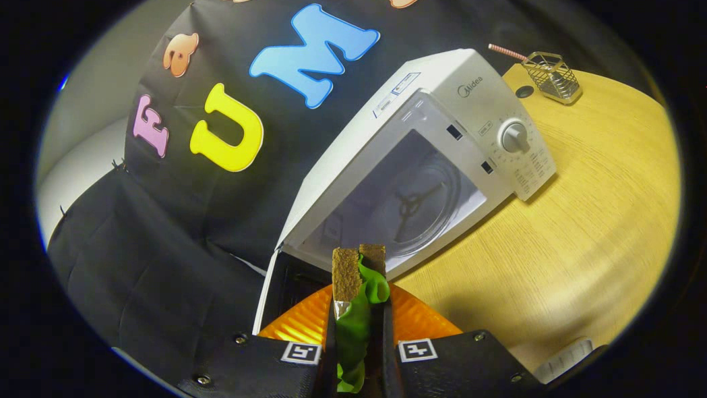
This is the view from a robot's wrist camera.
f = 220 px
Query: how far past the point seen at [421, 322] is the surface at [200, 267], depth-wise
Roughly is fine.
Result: ~69 centimetres
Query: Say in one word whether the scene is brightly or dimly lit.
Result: Brightly
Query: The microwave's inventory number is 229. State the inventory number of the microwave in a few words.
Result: Inventory number 229
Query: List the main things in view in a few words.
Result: Microwave, colourful letters, wooden table, wire holder, black cloth, gripper, green item
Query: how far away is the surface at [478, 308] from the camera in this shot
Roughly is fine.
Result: ~24 centimetres
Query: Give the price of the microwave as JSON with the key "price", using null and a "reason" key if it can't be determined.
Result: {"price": null, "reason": "The price can't be told from the photo."}
